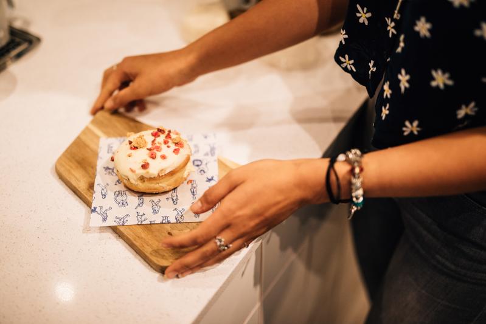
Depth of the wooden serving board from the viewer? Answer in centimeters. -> 64.1cm
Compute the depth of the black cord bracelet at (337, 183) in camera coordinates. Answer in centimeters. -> 54.5cm
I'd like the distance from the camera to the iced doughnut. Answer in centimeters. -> 60.5cm
